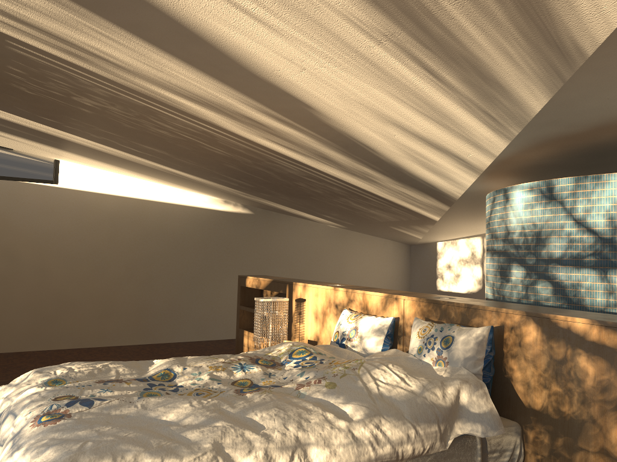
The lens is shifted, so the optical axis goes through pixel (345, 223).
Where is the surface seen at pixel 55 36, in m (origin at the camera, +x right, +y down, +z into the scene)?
(-1.55, -1.00, 2.85)

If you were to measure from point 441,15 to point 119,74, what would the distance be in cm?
214

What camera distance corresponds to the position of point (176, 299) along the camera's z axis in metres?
7.12

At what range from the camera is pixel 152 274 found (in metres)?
6.96

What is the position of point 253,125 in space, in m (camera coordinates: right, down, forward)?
(-0.66, -0.71, 3.86)

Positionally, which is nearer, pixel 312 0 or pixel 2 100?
pixel 312 0

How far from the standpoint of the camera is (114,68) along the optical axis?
3187 mm

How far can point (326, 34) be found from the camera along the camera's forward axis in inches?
93.1

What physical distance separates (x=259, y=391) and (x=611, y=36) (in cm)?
202

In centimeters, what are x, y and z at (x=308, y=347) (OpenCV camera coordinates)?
(-22, 73, 311)

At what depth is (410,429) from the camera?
6.84ft

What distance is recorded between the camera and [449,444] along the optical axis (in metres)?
2.18

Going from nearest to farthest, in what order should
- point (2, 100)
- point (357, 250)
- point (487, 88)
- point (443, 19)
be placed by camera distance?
point (443, 19) < point (487, 88) < point (2, 100) < point (357, 250)

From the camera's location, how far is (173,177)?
21.2 ft

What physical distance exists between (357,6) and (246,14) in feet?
1.71

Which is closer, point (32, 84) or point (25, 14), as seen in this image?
point (25, 14)

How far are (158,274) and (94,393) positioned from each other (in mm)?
4941

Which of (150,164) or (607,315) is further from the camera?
(150,164)

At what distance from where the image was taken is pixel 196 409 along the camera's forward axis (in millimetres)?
2028

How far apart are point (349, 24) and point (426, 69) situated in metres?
0.48

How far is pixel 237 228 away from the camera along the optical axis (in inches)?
299

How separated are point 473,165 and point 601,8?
2.12 m

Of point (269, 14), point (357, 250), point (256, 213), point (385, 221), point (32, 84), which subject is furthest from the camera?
point (357, 250)
